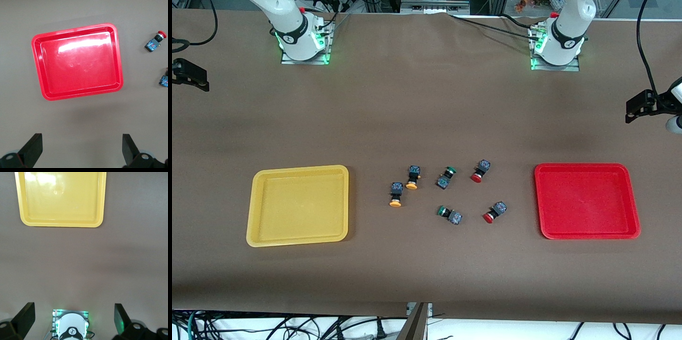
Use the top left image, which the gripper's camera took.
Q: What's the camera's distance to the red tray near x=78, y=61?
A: It's about 21.8 in away.
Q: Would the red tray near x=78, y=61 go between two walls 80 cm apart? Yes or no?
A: yes
